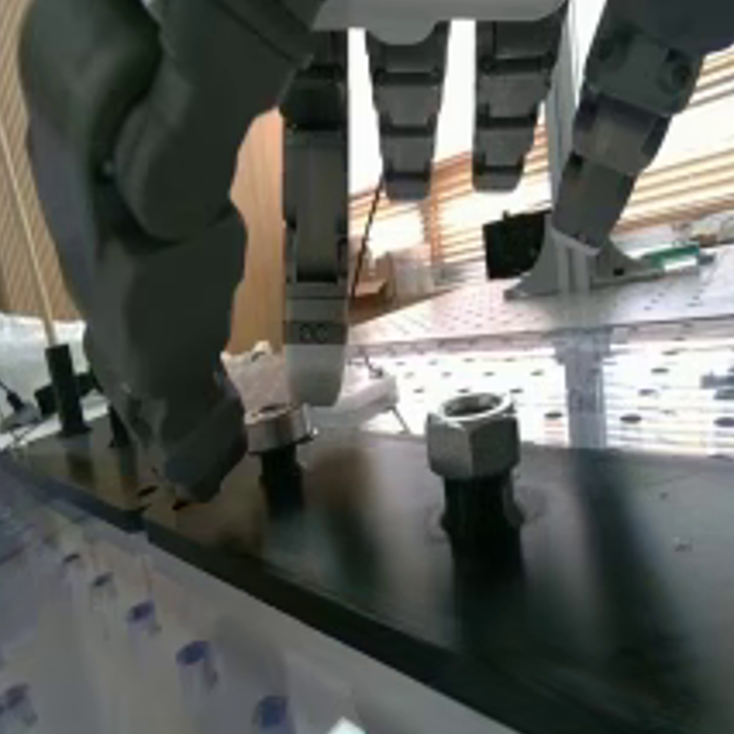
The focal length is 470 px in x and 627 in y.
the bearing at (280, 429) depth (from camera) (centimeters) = 13.5
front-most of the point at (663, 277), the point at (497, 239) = point at (663, 277)
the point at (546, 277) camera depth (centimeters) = 47.7
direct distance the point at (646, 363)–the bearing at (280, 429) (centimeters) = 15.6
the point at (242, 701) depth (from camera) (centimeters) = 8.0
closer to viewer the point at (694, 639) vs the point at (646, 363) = point at (694, 639)
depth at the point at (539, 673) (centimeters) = 6.2
